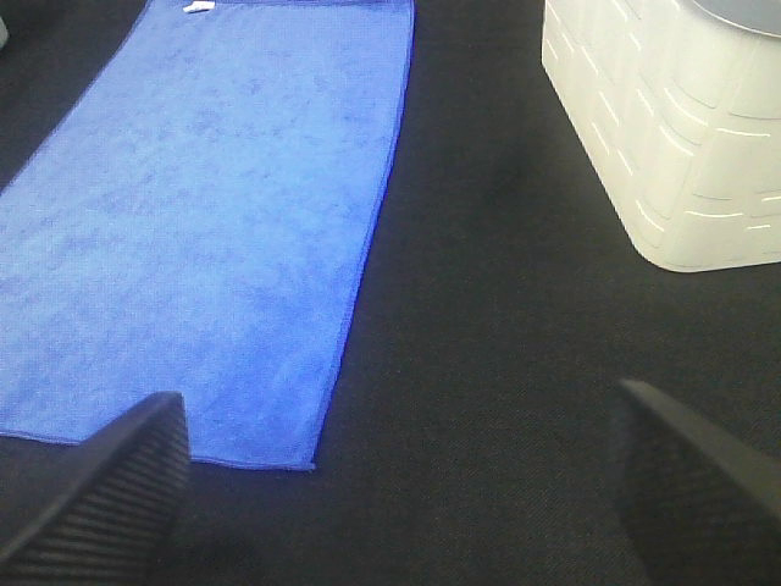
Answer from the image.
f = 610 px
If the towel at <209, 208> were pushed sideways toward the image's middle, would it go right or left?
Right.

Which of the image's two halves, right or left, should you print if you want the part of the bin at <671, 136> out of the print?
Left.

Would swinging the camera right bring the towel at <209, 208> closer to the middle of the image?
No.

